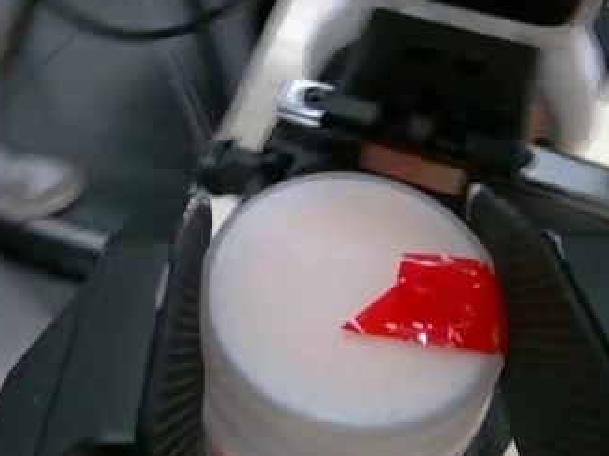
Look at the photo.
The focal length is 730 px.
Point 338,121 or point 507,328, farther from camera?
Answer: Point 338,121.
Say how far point 202,436 is from point 446,415. Give it in m.
Answer: About 0.027 m.
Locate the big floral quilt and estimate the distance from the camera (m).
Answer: No big floral quilt in view.
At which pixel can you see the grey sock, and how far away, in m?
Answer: Not in the image.
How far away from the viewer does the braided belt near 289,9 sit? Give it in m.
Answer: Not in this picture.
Give me the depth of the cap near 349,328. Give it in m.
Answer: About 0.085 m.
